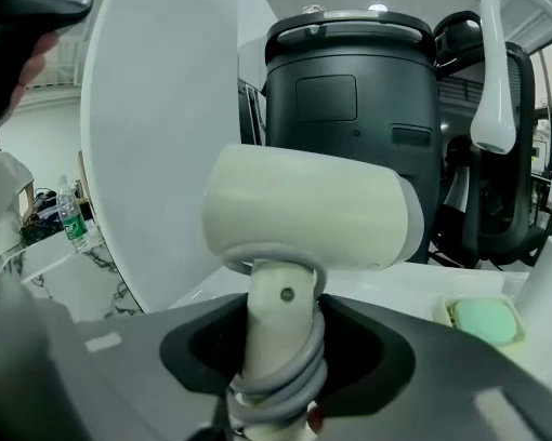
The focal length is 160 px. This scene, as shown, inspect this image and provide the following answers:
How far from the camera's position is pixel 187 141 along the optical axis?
20.5cm

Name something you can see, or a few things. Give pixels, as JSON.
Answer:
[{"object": "black office chair", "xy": [490, 172]}]

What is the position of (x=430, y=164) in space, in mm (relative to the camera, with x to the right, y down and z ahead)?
(400, -145, 309)

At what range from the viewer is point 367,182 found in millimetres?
71

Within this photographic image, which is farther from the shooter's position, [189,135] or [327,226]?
[189,135]

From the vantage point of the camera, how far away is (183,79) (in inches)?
6.68

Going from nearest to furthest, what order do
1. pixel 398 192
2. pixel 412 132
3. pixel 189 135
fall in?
pixel 398 192, pixel 189 135, pixel 412 132

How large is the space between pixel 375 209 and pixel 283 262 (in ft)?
0.164

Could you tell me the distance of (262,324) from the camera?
2.83 inches

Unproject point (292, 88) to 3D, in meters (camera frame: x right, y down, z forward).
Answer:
(0.040, -0.356, 0.364)

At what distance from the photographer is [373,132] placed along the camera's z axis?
1.077 ft

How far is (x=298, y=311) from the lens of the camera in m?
0.071

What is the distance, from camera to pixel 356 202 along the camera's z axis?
0.069 m

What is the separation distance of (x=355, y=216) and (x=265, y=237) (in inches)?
1.65

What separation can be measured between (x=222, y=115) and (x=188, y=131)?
77mm

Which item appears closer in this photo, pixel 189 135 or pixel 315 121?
pixel 189 135

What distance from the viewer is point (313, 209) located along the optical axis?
0.069 metres
